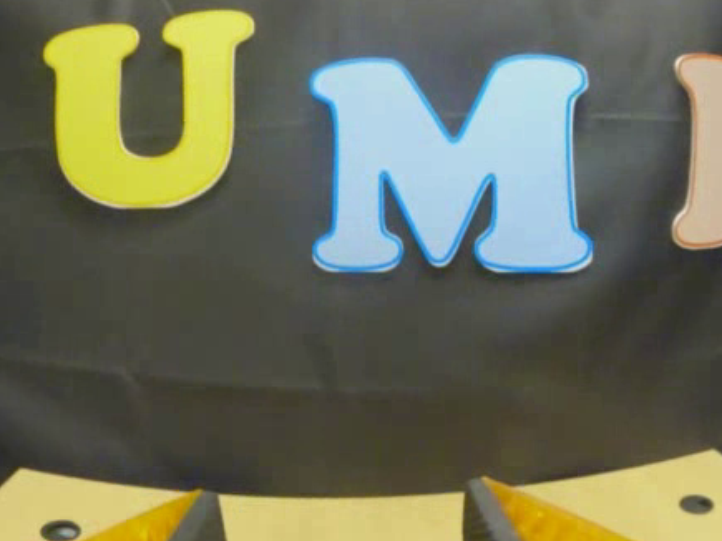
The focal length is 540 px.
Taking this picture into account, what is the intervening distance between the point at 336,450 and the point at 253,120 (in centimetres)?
54.7

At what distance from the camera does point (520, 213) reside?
26.54 inches

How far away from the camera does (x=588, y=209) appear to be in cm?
66.9

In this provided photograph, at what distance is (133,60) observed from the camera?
0.65 meters

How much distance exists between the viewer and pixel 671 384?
72.1 centimetres

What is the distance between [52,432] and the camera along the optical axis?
728mm

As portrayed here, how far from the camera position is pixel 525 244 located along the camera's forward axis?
0.68 m

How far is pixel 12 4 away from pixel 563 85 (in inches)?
34.82

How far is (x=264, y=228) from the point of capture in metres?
0.69

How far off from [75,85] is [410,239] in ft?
1.82

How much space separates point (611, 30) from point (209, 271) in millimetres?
701

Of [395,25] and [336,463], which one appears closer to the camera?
[395,25]

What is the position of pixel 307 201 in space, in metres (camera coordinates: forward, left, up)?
(0.690, 0.070, 0.104)

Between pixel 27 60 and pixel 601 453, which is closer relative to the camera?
pixel 27 60

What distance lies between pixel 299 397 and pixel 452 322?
0.806 feet

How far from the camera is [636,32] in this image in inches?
24.52

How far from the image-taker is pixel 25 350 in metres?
0.70

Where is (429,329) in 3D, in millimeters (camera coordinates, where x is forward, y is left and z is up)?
(709, -93, -92)

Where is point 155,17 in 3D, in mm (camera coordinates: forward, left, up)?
(642, 299, 419)

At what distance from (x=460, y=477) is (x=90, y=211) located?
2.329 ft
